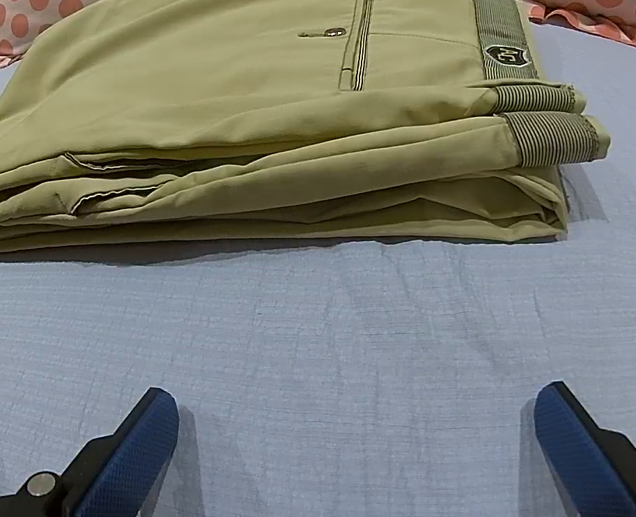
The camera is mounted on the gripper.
range to the surface at (158,70): 21.2 centimetres.
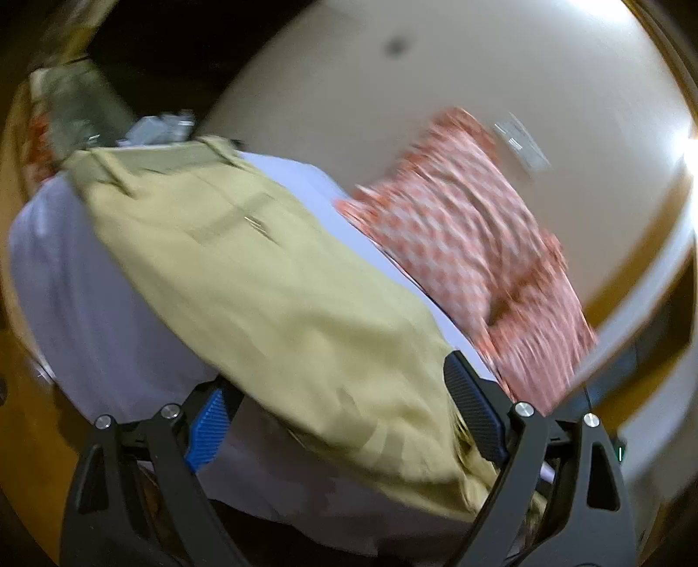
range to the surface at (491,94): 53.4 centimetres.
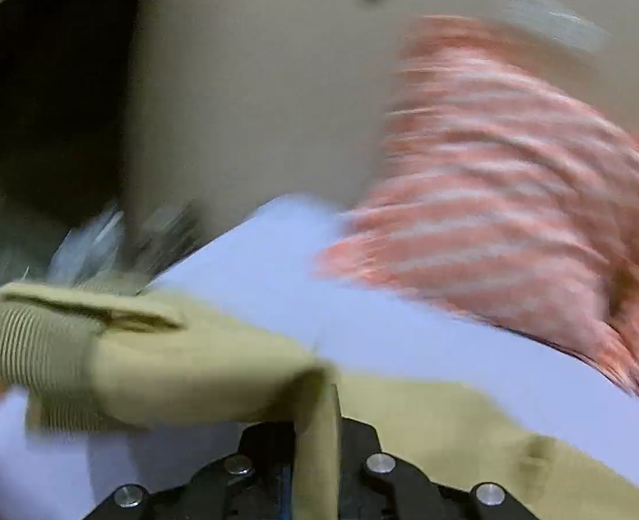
range to the surface at (488,88): 44.8 centimetres.
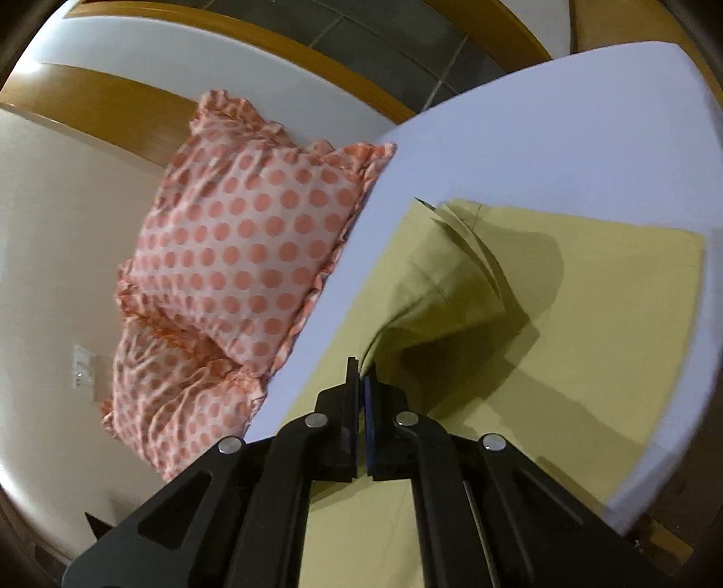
range to the surface at (374,246): 30.8 centimetres.
